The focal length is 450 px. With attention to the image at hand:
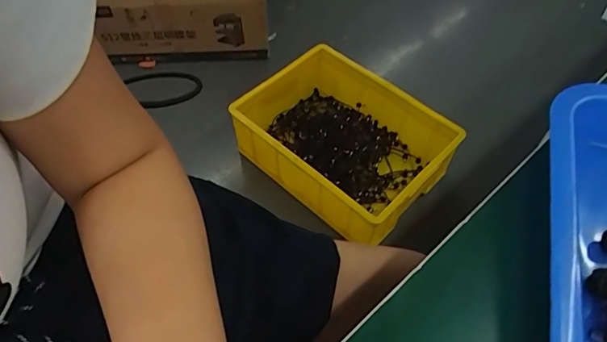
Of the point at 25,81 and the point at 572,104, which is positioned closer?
the point at 25,81

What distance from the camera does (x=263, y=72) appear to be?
144.9cm

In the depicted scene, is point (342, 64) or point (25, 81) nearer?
point (25, 81)

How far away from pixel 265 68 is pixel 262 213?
1024mm

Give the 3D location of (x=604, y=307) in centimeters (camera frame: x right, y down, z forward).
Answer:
(14.8, 6.7, 22.3)

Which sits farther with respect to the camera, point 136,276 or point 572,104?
point 572,104

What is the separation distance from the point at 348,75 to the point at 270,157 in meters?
0.33

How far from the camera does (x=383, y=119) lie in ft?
4.08

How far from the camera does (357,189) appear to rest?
112.9 centimetres

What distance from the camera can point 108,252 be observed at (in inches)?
9.18

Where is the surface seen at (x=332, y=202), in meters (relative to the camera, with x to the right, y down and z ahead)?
(0.066, 0.070, 1.019)

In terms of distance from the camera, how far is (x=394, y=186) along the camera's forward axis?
1.16m

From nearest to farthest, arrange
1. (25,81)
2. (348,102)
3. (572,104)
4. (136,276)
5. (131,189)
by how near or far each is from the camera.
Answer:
(25,81) → (136,276) → (131,189) → (572,104) → (348,102)

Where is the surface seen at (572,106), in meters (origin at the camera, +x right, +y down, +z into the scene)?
(0.164, -0.039, 0.276)

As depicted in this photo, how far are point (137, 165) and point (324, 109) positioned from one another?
1.09 metres

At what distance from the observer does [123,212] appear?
23.8 cm

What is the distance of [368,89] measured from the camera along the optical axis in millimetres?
1235

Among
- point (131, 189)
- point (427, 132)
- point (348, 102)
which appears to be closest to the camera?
point (131, 189)

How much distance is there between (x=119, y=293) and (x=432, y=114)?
101.8 centimetres

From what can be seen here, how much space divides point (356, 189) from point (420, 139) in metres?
0.23

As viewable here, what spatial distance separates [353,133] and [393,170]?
15.1cm

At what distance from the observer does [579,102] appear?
274mm

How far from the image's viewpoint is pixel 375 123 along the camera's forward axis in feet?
4.14
